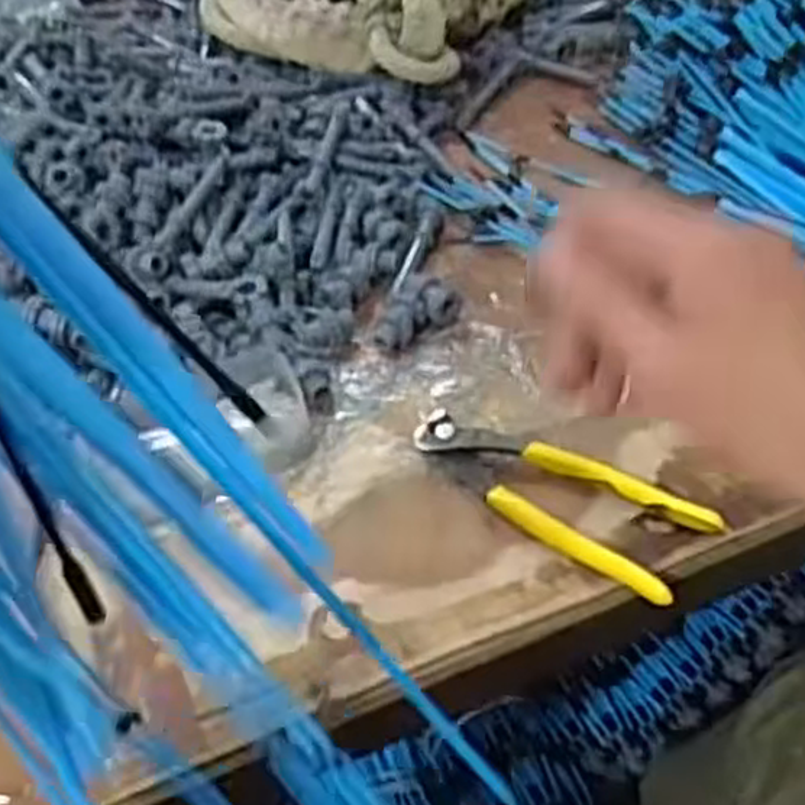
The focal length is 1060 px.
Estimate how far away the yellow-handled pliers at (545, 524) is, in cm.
54.1
